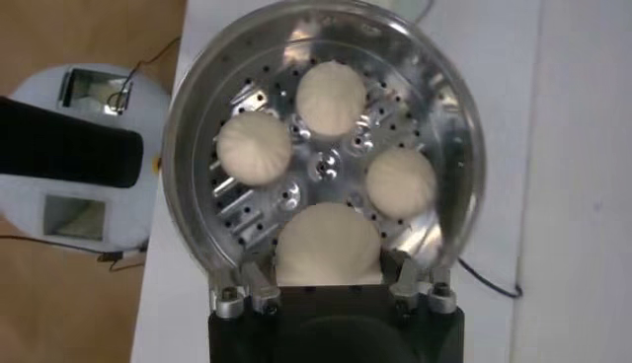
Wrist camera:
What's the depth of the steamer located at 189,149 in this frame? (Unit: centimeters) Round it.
Around 34 centimeters.

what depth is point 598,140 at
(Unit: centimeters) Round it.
Around 46 centimeters.

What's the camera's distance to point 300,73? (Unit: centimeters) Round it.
Around 37 centimeters.

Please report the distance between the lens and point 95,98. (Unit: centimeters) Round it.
Around 106 centimeters.

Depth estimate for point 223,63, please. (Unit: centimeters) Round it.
Around 33 centimeters.

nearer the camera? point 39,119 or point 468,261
Point 468,261.

